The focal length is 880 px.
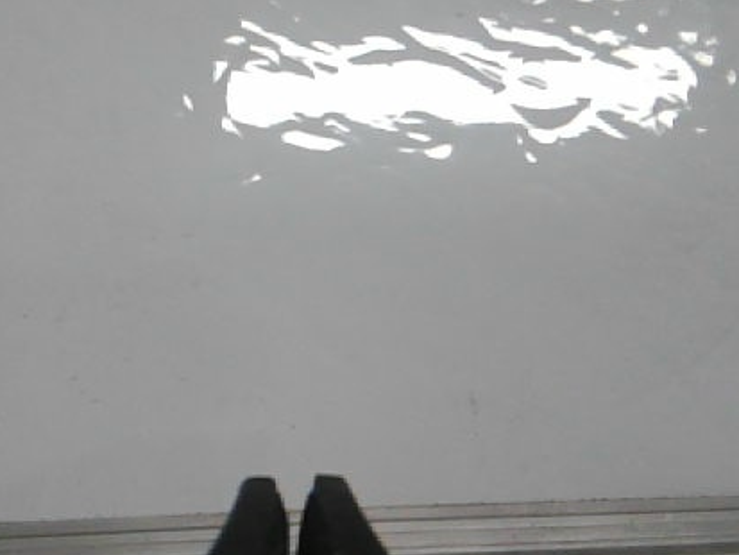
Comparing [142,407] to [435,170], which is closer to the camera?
[142,407]

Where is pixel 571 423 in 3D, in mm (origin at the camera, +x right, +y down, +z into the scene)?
(41, 30, 183)

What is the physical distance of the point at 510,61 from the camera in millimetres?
199

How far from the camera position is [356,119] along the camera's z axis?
0.621ft

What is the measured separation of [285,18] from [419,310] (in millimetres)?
69

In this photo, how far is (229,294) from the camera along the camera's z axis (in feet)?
0.577

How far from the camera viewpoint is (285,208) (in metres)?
0.182

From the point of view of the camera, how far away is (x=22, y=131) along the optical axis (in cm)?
17.4

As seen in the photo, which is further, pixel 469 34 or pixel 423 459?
pixel 469 34

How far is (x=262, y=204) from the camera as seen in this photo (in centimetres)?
18.1

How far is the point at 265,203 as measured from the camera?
0.594 feet

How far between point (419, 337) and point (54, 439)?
7.5 cm

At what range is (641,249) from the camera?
0.639 ft

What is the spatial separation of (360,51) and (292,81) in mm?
17

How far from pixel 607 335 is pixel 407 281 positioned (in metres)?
0.043

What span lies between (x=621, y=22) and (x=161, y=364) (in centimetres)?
12.8

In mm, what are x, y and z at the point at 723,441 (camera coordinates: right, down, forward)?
(72, 34, 188)

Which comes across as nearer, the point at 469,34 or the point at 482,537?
the point at 482,537

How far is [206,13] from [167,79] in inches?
0.68

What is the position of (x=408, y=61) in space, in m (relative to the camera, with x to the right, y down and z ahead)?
(0.008, -0.047, 0.195)

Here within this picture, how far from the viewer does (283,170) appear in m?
0.183
